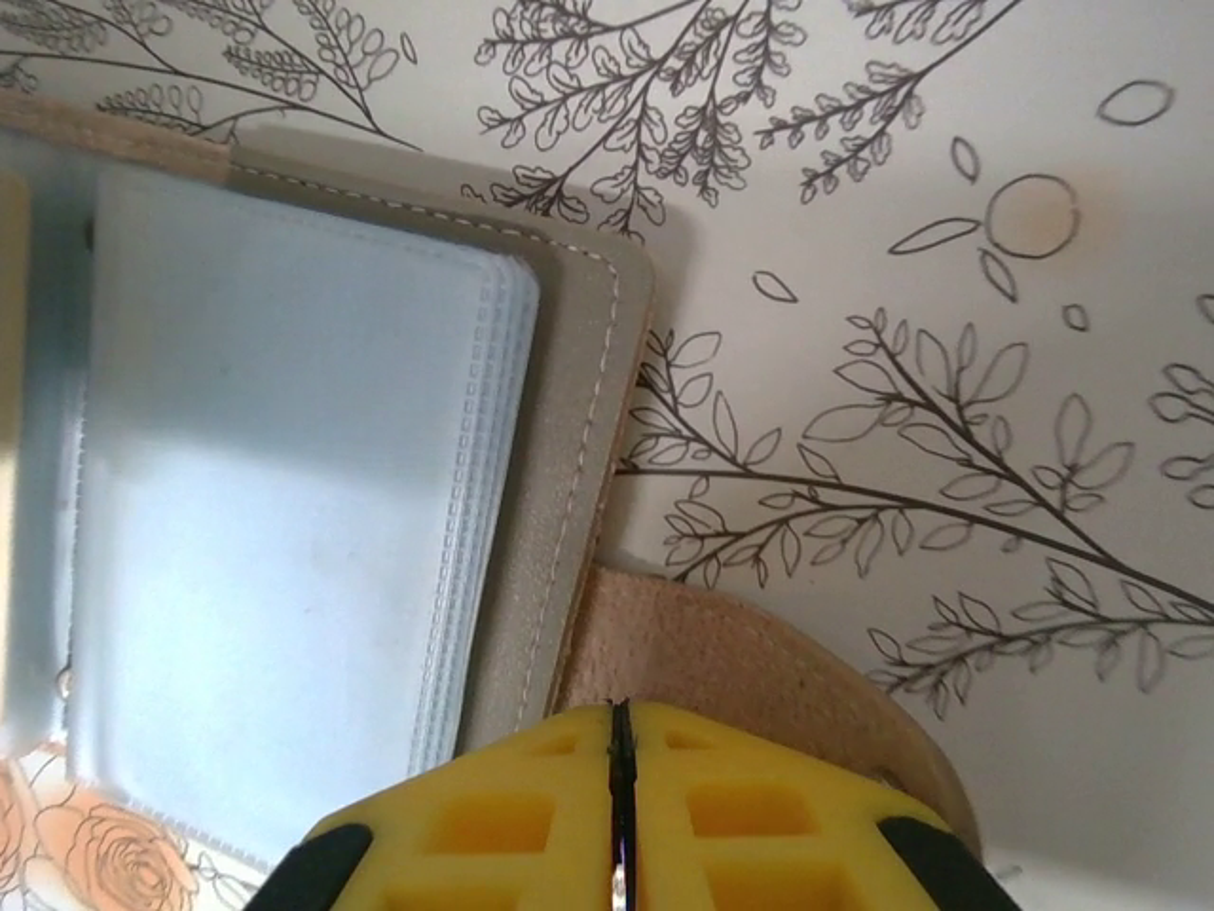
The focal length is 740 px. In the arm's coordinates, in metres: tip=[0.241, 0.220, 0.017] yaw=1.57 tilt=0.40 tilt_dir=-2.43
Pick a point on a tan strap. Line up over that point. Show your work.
Tan strap: at (659, 640)
Spot straight below the gripper: (635, 710)
Error right in the image ≈ 0.004 m
Error up in the image ≈ 0.011 m
Image right, in the arm's axes = (cos(yaw), sin(yaw)) = (cos(1.57), sin(1.57)) = (0.001, 1.000)
Image up, in the arm's axes = (-sin(yaw), cos(yaw)) = (-1.000, 0.001)
Move = error right * image right + error up * image up = 0.004 * (0.001, 1.000) + 0.011 * (-1.000, 0.001) = (-0.011, 0.004) m
Target = tip + move = (0.241, 0.220) + (-0.011, 0.004) = (0.230, 0.224) m
Distance to move = sqrt((-0.011)^2 + 0.004^2) = 0.012 m
Lined up to begin with (within 0.02 m)? 0.012 < 0.02, so yes
